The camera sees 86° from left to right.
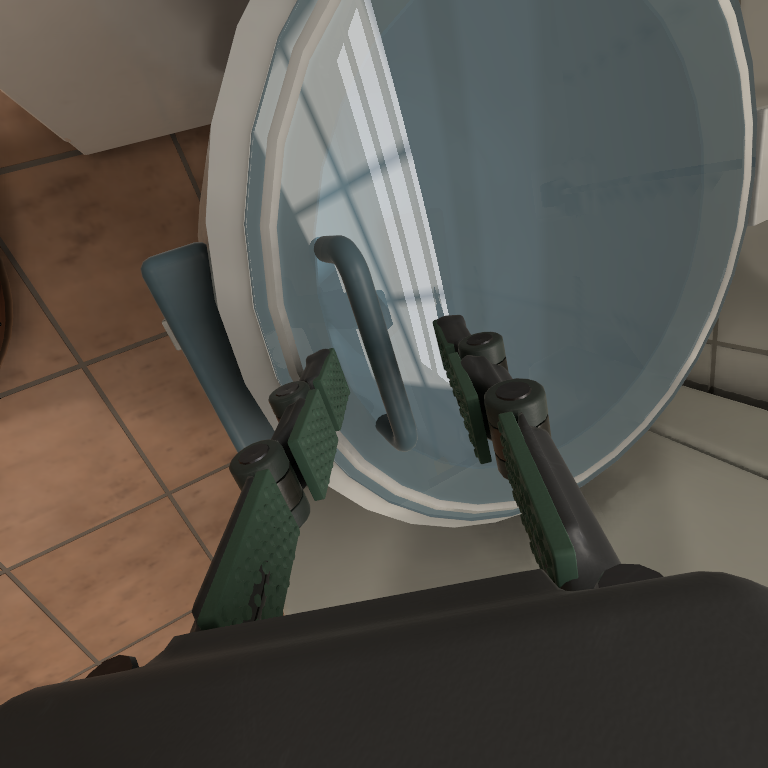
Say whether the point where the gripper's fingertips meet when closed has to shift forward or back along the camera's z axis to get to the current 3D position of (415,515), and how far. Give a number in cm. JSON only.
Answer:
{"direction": "forward", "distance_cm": 10.8}

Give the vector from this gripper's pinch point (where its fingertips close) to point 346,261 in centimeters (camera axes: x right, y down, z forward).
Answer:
(-1.7, -4.6, -0.6)

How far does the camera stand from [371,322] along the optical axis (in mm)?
174

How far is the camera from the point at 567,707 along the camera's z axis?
0.03 meters

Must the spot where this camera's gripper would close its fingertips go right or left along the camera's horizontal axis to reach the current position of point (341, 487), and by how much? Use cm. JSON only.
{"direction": "left", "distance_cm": 2.8}

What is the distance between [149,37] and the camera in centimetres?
36.0

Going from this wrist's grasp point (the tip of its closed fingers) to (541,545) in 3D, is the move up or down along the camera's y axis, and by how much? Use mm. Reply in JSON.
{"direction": "down", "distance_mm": 31}

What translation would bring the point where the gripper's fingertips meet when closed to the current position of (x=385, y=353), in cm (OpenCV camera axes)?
(-0.2, -1.1, 1.0)

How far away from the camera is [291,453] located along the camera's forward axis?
13.3cm

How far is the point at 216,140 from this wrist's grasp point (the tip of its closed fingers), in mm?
125

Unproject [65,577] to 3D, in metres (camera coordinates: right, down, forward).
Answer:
(-0.651, 0.395, 0.843)

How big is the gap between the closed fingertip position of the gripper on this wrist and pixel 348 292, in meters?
0.04

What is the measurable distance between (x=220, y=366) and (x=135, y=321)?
2.086ft

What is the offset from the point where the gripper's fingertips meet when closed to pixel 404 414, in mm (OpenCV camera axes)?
(7, 17, 24)

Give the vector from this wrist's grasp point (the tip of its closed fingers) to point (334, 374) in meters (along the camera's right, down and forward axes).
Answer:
(-0.024, -0.001, 0.006)

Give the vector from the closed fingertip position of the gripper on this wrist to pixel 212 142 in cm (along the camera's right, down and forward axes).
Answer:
(-7.6, -10.0, 0.6)

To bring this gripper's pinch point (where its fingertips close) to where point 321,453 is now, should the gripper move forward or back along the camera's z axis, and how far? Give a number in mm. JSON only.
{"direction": "back", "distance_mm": 32}

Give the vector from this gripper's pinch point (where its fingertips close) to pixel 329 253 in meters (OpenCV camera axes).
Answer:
(-0.025, -0.052, 0.001)

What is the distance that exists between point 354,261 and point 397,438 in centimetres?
8.6
